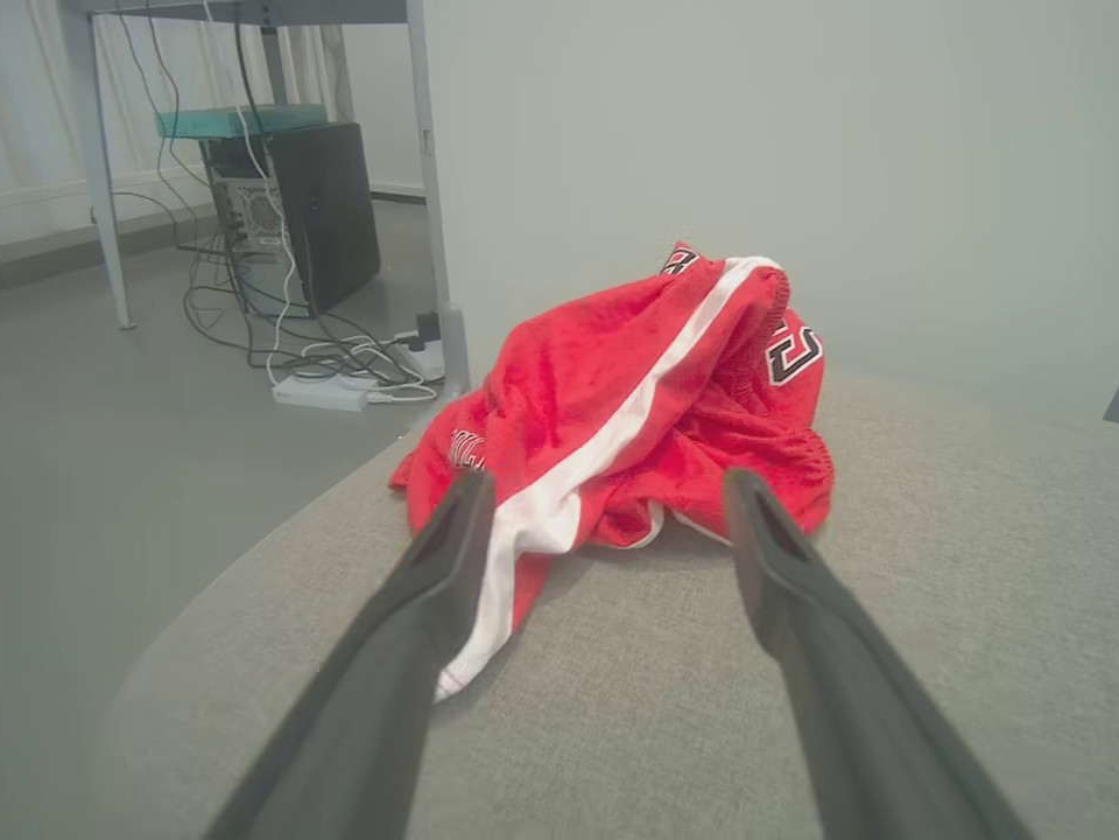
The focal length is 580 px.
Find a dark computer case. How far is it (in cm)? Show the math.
Location: (309, 159)
Endpoints: (279, 131), (309, 316)
Size in the image = sqrt((309 - 279)**2 + (316 - 131)**2) = 187 px
Real size ~ 45.0 cm
Depth = focal length * real size / size in the image = 580 * 45.0 / 187 = 139.6 cm
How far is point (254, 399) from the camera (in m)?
1.255
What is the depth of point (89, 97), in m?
1.191
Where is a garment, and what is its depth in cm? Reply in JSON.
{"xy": [651, 389], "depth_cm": 27.8}
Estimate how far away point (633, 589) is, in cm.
26.1
